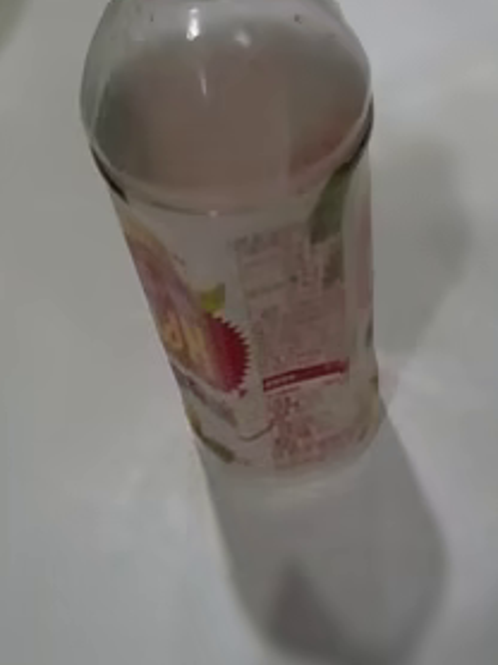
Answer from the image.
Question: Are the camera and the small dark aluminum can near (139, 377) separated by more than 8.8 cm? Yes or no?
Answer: Can't see any small dark aluminum can

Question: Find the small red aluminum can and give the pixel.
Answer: Not in this picture

Question: Point to a bottle.
Answer: (238, 185)

